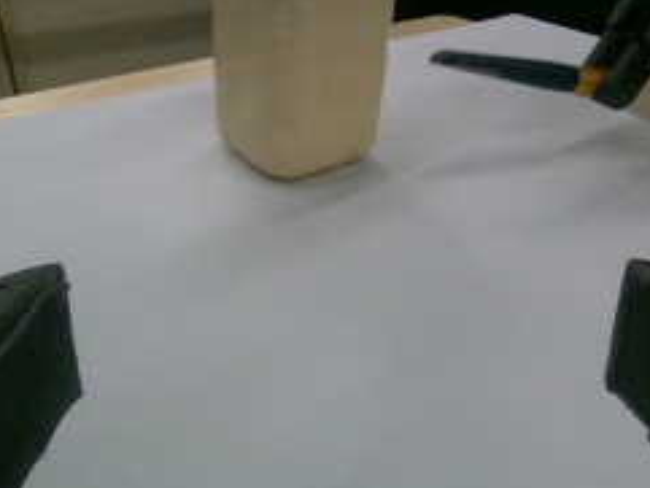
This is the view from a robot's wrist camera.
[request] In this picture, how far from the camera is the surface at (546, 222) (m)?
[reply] around 0.33 meters
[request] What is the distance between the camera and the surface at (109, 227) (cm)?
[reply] around 29 centimeters
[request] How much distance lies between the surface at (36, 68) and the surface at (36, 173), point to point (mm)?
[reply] around 1274 millimeters
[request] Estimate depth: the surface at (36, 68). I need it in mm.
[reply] around 1411 millimeters
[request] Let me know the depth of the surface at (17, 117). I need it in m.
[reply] around 0.40 meters
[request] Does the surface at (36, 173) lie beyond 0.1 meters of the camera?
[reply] yes
